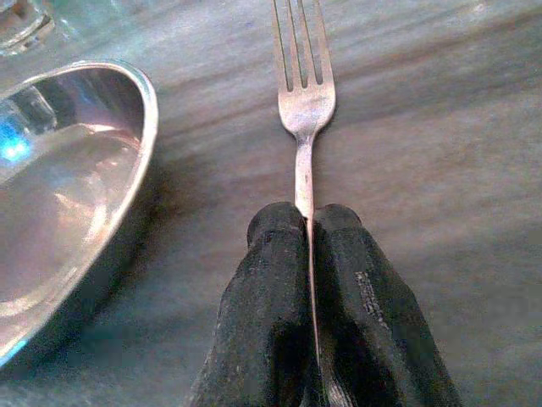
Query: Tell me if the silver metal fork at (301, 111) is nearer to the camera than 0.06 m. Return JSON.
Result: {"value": false}
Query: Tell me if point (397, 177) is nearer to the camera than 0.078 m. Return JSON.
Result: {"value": false}
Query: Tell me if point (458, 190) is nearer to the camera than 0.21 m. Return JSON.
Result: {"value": true}
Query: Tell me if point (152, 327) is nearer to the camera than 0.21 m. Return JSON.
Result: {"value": true}
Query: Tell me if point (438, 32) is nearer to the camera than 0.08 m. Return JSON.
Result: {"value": false}
